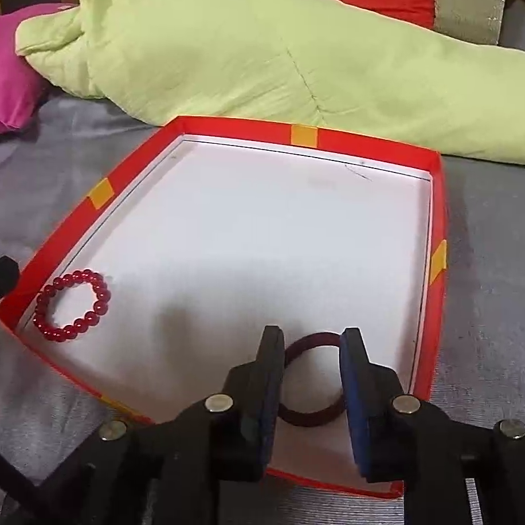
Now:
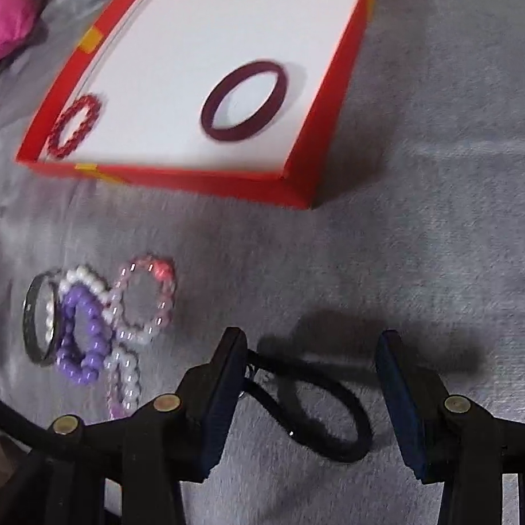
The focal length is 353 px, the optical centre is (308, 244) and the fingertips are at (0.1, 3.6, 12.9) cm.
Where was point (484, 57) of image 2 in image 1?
[519, 342]
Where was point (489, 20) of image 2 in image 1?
[520, 296]
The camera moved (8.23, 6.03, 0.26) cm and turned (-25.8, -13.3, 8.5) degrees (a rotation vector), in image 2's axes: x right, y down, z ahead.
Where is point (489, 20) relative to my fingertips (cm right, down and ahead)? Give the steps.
Same point in image 1: (520, 296)
Lens distortion: noticeable, but triangulation still works here
With the camera's turn undone = (520, 296) rotated by (25.8, 13.3, -8.5) degrees = (667, 77)
Shift in x = 667 - 489 = 178 px
Pixels from centre = 667 - 308 = 359 px
Depth = (focal length * move right - pixels from centre * move ahead) / shift = (353 * 8.23 - 359 * 0.26) / 178 = (2905.19 - 93.34) / 178 = 2811.85 / 178 = 15.8 cm
Right of the camera ≈ 10.8 cm
Down from the camera ≈ -13.3 cm
Offset = (right, down, depth) - fingertips = (10.8, -13.3, 15.8) - (0.1, 3.6, 12.9) = (10.7, -16.9, 2.9) cm
Between the fingers? no
